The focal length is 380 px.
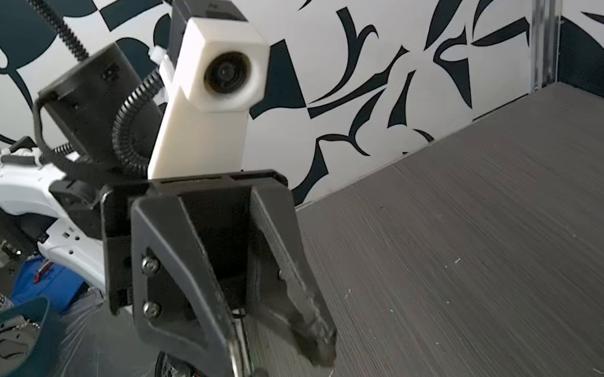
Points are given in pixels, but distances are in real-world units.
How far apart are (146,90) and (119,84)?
35 millimetres

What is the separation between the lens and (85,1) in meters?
0.53

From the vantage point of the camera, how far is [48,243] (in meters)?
0.43

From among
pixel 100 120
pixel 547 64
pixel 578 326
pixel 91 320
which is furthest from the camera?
pixel 547 64

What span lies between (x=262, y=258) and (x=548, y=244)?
0.53 m

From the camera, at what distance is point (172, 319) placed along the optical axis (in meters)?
0.16

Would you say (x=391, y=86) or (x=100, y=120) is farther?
(x=391, y=86)

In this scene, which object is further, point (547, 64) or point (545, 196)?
point (547, 64)

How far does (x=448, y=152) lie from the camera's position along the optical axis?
0.76 meters

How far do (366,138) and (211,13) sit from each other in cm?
69.9

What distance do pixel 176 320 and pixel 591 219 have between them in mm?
611

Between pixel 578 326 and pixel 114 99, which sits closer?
pixel 114 99

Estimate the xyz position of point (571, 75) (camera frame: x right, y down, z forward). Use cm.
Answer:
(51.0, -20.7, 81.4)

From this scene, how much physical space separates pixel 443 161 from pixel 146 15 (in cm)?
57.8

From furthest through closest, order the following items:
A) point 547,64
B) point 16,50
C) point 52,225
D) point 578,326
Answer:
1. point 547,64
2. point 16,50
3. point 578,326
4. point 52,225

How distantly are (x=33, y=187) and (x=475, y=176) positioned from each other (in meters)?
0.67

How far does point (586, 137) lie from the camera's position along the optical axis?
0.69m

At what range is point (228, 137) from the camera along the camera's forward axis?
0.607ft

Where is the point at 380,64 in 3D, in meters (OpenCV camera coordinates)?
(0.144, -0.223, 0.748)

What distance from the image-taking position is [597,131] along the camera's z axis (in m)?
0.69

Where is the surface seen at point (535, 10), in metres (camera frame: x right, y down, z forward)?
(0.433, -0.318, 0.784)

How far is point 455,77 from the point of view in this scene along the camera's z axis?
0.82 meters

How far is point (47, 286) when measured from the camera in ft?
2.56
